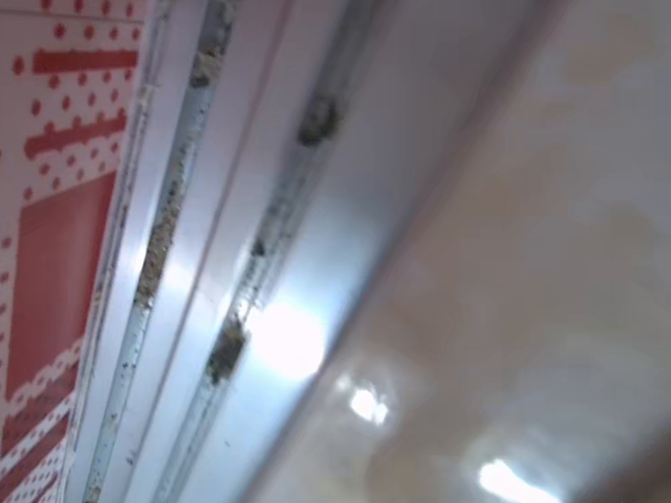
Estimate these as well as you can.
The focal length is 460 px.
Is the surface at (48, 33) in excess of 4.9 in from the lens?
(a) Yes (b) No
b

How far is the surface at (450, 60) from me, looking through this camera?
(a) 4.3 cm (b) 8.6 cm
b

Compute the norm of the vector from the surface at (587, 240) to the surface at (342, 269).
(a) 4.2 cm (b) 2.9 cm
a

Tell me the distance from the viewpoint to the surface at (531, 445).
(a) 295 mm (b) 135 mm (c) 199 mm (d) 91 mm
d

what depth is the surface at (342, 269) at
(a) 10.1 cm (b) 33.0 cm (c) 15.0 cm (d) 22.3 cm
a

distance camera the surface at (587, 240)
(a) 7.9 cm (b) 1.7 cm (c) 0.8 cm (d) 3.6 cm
a

